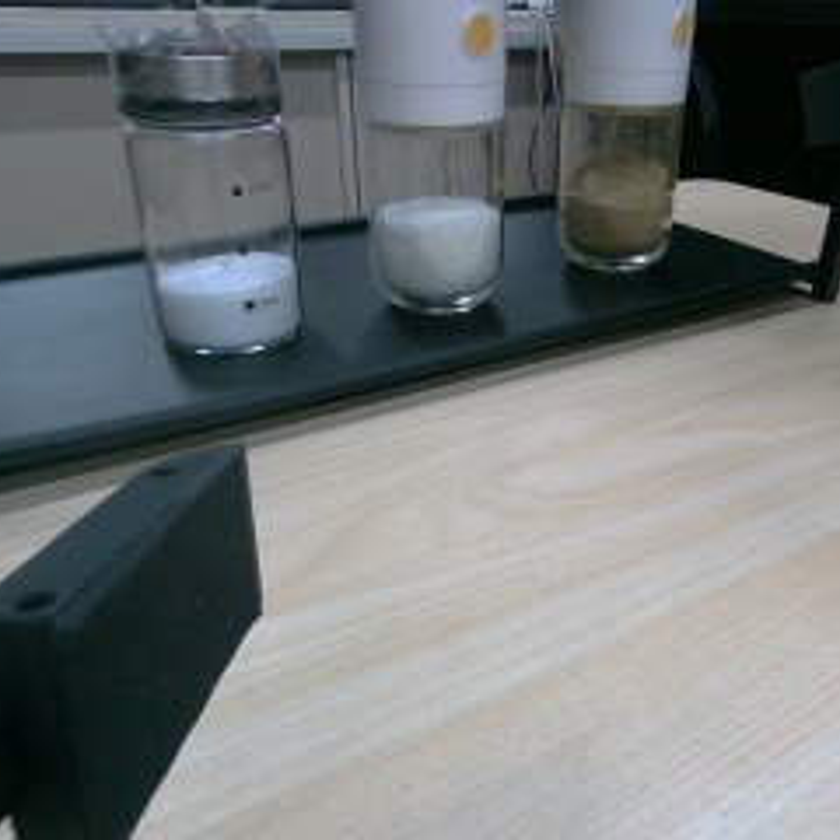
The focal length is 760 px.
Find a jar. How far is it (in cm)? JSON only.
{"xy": [194, 89], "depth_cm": 24.9}
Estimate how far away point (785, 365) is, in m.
0.323
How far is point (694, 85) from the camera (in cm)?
141.1
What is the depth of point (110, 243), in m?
1.458
